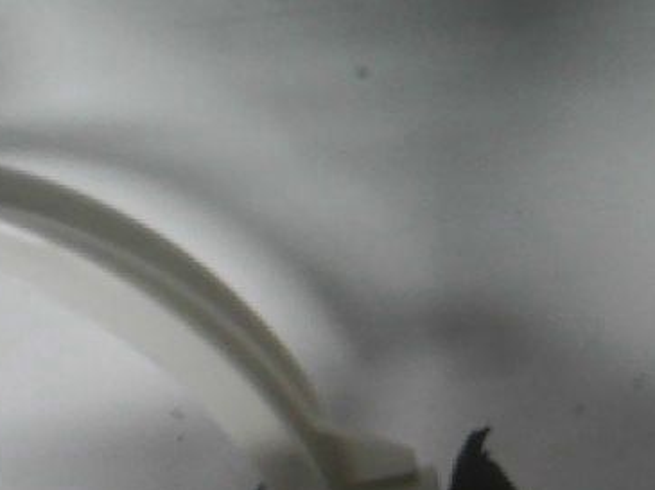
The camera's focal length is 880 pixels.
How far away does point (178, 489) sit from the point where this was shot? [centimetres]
14.8 centimetres

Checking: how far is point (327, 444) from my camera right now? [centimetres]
10.4 centimetres

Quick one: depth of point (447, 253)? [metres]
0.138 metres

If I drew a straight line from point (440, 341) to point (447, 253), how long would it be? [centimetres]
1.4 centimetres

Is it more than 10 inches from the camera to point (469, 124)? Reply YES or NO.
NO

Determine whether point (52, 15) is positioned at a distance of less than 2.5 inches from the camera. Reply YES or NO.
NO

